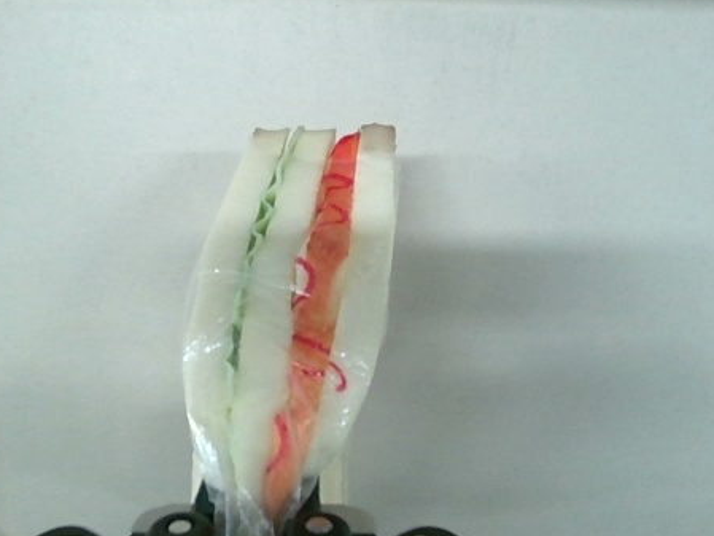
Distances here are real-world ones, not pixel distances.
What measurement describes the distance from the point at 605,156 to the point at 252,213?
0.16 metres

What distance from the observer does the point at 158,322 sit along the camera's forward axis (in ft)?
0.83

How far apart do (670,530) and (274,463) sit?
0.774 ft

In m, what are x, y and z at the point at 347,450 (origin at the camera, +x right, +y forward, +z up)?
(-0.004, 0.267, -0.079)

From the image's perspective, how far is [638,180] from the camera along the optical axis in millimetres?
250

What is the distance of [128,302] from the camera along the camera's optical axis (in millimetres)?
250

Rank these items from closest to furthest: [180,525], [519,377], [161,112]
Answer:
1. [180,525]
2. [161,112]
3. [519,377]

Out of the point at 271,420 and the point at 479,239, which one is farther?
the point at 479,239

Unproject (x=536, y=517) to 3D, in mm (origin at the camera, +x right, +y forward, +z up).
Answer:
(80, 278, -111)

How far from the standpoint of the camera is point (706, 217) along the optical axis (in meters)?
0.25

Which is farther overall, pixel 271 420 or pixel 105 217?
pixel 105 217

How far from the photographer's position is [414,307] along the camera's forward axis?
256 mm

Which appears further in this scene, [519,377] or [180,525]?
[519,377]

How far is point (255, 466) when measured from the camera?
12.2cm

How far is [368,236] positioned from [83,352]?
0.17 meters

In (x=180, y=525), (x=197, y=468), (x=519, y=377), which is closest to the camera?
(x=180, y=525)

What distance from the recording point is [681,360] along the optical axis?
0.27 metres

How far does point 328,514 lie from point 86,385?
175mm

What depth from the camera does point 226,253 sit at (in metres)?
0.14

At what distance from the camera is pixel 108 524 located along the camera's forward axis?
0.885ft

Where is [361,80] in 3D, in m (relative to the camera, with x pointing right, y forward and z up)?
(0.001, 0.237, 0.071)

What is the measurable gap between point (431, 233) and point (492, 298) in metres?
0.04

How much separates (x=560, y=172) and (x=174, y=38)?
158 millimetres
